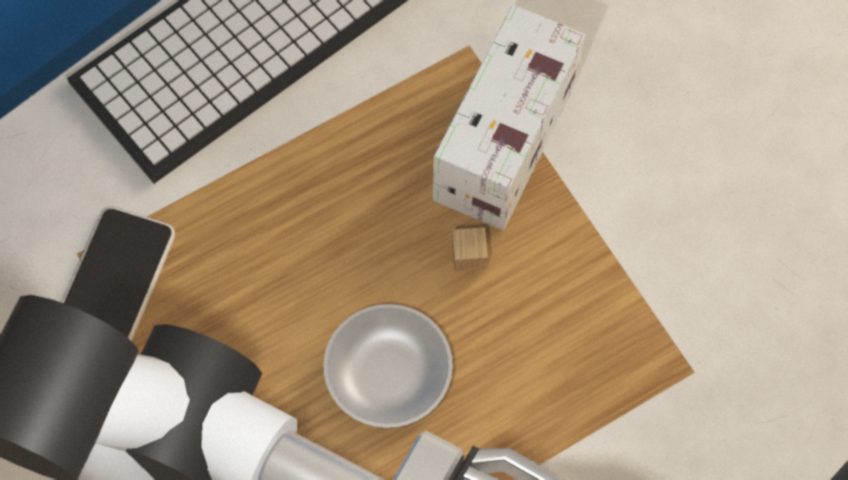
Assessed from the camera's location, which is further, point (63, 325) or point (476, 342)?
point (476, 342)

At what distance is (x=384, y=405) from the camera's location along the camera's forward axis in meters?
1.37

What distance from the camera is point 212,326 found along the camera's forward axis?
4.591 ft

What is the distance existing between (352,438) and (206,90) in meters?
0.34

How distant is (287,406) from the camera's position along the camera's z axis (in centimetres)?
137.3

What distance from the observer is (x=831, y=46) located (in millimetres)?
1503

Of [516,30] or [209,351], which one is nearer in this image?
[209,351]

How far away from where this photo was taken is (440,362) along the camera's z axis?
54.08 inches

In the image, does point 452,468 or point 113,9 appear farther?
point 113,9

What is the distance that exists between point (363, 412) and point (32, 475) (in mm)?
277

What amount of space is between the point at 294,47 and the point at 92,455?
57.6 cm

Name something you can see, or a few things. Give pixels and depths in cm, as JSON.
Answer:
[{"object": "phone", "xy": [120, 268], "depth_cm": 141.0}, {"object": "bowl", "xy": [388, 365], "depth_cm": 138.3}]

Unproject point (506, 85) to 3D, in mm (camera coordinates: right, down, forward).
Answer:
(70, -130, 1382)

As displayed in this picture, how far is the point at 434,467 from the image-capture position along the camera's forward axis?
3.328 feet

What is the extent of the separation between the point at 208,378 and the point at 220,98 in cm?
48.0

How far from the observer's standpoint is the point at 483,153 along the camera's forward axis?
135.8 centimetres

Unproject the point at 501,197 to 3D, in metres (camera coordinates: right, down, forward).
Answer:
(0.065, -0.036, 1.370)

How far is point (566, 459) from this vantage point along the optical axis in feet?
4.45
